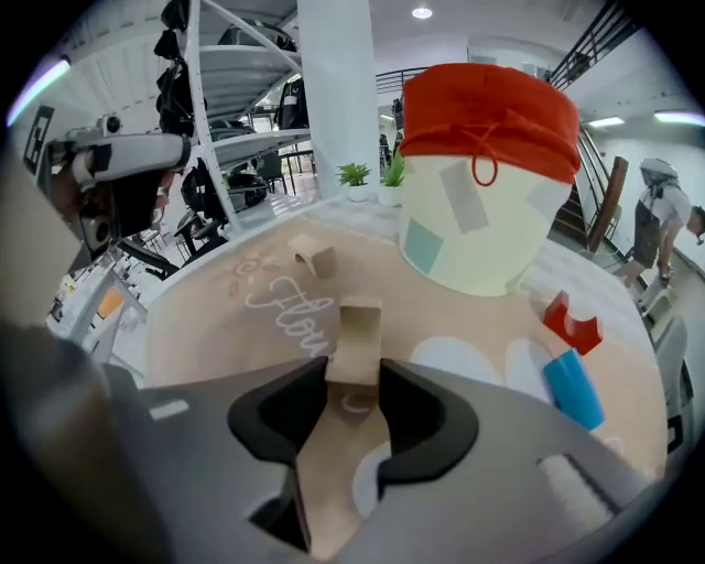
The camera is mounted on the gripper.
(1) How far into the scene is point (332, 401), counting from the camera? A rough figure will do.
Solution: 4 inches.
(2) How far from the camera would you say the tan notched toy block at (359, 331) is? A rough figure will do.
Solution: 4 inches.
(3) What's the depth of point (372, 278) in this frame? A rough figure will do.
Solution: 7 inches.
(4) Point (221, 348) or point (398, 173), farther from camera?
Solution: Point (398, 173).
(5) Is point (290, 316) more distant from the camera than 3 inches? Return a boolean.
Solution: True
(6) Does point (498, 371) sit beyond the 8 inches mark from the camera? Return a boolean.
Solution: False
